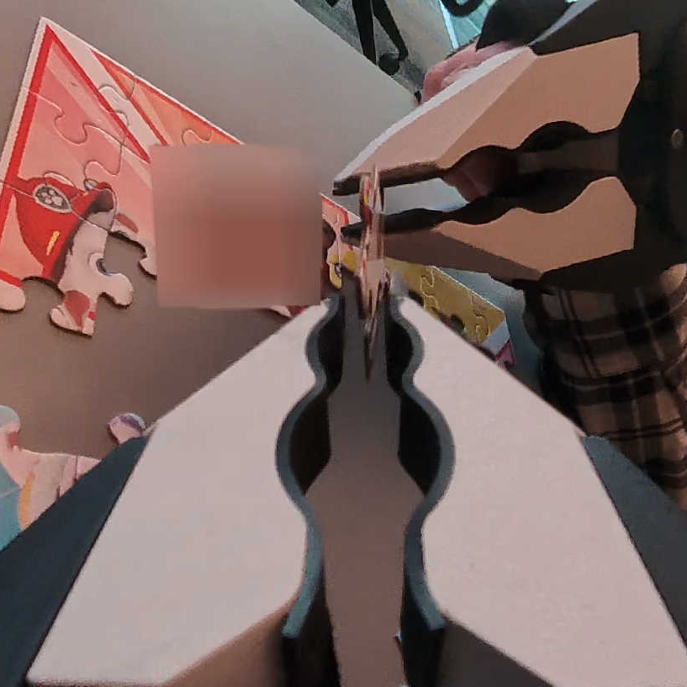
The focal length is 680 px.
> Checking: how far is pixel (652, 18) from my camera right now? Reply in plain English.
From the viewpoint of this photo, pixel (652, 18) is 20 cm away.
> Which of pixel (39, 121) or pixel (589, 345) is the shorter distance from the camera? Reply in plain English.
Of the two, pixel (39, 121) and pixel (589, 345), the one nearest the camera is pixel (39, 121).
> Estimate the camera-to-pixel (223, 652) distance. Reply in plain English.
In this image, the depth of pixel (223, 652) is roughly 7 cm.
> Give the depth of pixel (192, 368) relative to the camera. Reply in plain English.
Measured from the camera, pixel (192, 368) is 21 cm away.
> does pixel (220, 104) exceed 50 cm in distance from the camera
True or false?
False.
